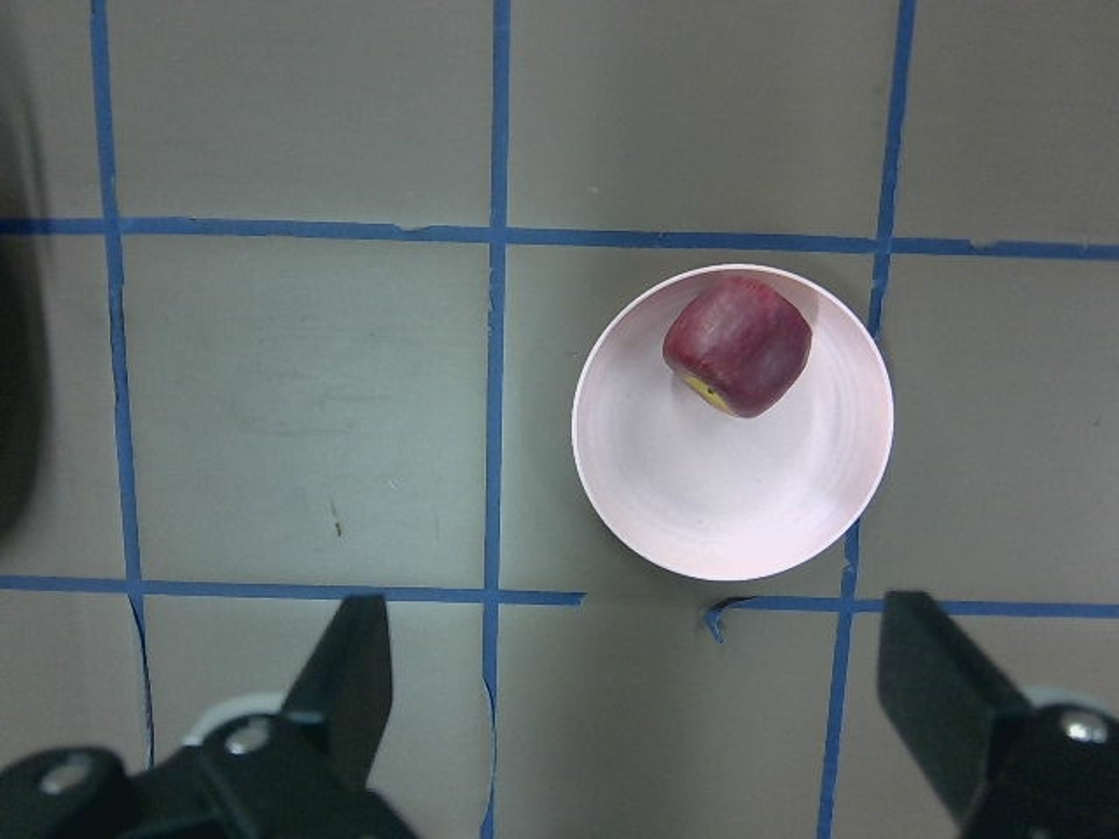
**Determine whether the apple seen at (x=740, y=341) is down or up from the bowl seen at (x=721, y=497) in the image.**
up

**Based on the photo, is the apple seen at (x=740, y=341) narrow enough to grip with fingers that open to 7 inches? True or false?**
true

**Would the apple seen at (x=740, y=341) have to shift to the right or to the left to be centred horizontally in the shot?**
left

